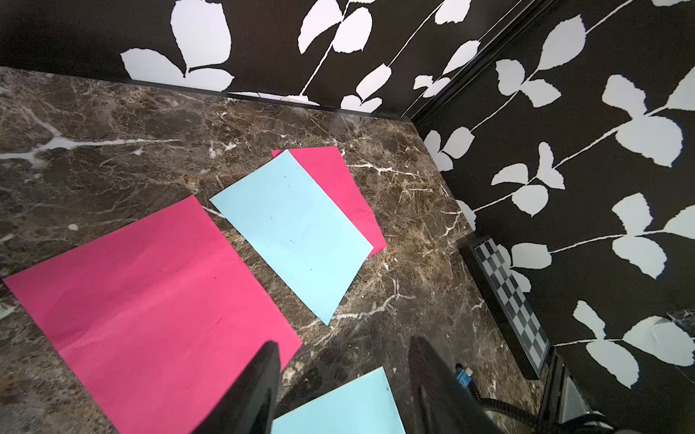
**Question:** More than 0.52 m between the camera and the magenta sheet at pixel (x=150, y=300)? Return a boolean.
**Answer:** false

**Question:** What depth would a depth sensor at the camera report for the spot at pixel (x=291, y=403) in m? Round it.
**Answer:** 0.26

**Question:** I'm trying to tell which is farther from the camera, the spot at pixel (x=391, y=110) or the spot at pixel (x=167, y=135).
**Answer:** spot at pixel (x=391, y=110)

